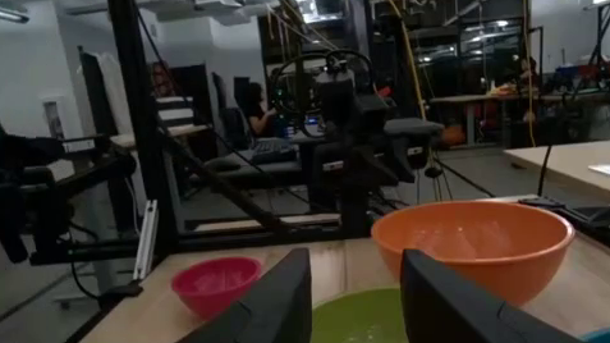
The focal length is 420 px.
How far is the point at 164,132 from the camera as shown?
767 millimetres

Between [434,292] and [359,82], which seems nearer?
[434,292]

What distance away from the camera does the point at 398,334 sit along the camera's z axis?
1.294 feet

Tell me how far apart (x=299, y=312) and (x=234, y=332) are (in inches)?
0.94

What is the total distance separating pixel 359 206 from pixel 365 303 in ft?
1.21

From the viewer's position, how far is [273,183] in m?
1.19

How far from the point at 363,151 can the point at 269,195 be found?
2.161 feet

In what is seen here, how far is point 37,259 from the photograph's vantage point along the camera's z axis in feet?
2.61

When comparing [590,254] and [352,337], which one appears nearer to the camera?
[352,337]

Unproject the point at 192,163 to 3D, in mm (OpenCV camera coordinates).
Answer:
(-209, -15, 775)

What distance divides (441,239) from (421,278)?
19.80 inches

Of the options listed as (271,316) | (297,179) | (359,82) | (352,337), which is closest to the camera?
(271,316)

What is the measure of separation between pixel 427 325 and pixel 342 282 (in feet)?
1.66

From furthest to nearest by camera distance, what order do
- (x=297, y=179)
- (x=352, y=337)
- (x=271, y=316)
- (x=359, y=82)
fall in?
(x=297, y=179) > (x=359, y=82) > (x=352, y=337) > (x=271, y=316)

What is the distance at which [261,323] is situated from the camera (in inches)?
2.59

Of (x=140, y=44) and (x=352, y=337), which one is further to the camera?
(x=140, y=44)

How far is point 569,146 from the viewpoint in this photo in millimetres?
1314

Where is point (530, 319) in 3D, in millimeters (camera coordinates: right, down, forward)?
(37, 24, 66)

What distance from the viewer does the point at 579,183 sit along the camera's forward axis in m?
0.90

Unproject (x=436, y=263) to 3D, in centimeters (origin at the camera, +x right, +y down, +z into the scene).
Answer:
(3.0, 2.1, 9.3)

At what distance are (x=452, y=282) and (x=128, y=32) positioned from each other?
77.7 cm

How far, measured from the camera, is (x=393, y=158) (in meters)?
0.59

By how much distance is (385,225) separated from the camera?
1.737 ft
